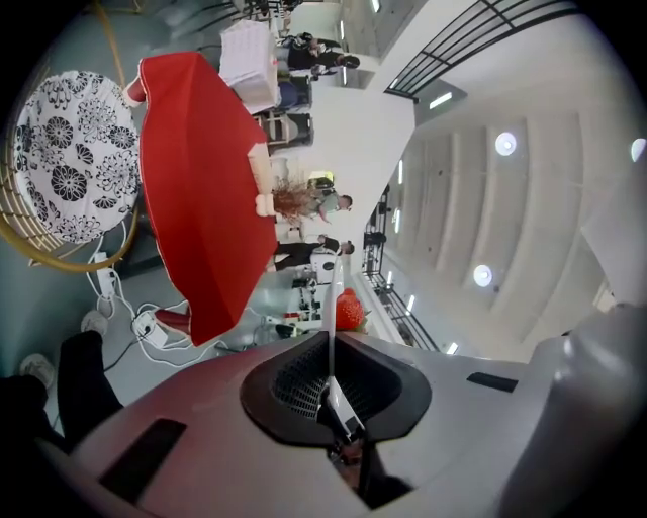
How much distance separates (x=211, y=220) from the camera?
0.306 metres

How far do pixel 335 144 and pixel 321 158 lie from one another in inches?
16.70

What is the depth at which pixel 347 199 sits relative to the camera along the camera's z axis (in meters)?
2.454

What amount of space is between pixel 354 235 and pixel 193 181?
12.586 ft

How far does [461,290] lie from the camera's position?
410.9cm

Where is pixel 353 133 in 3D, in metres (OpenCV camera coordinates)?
(0.556, -2.693, 2.761)

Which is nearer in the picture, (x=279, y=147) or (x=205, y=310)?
(x=205, y=310)

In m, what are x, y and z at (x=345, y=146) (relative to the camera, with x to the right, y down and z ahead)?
(0.380, -2.398, 2.872)

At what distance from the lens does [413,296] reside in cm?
574.6

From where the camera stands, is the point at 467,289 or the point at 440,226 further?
the point at 440,226

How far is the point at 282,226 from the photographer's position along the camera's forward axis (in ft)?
10.206

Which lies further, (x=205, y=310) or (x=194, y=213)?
(x=205, y=310)

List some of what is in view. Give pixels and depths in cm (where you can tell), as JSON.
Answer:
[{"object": "strawberry", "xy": [348, 310]}, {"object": "red table", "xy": [197, 192], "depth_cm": 24.9}]

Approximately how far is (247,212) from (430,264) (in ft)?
21.209

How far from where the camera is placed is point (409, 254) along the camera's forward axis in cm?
623.0

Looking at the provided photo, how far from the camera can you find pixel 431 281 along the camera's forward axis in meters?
5.248

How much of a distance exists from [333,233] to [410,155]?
15.787 feet

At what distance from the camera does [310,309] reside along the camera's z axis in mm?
5041
